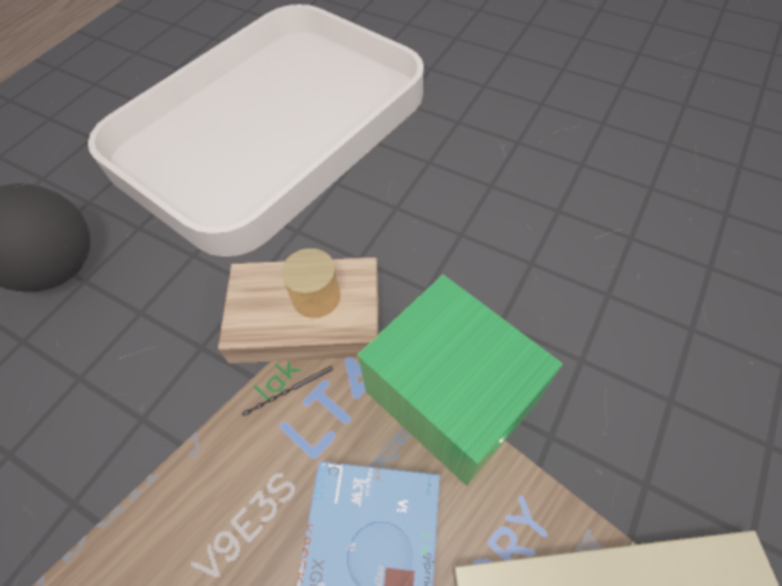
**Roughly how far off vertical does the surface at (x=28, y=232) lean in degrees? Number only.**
42

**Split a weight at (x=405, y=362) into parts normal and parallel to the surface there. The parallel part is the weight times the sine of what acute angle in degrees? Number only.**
0

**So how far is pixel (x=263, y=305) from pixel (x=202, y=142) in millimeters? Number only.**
178

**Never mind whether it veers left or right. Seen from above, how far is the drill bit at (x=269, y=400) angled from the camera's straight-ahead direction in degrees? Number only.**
64

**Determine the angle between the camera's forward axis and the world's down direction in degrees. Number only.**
31

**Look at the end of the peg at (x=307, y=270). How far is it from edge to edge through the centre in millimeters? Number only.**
29

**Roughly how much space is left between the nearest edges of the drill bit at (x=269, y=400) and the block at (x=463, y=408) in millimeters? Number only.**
23

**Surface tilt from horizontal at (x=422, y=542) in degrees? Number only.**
0

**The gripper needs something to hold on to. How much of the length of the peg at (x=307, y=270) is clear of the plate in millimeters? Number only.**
28

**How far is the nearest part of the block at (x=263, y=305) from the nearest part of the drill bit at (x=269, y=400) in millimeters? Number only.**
5

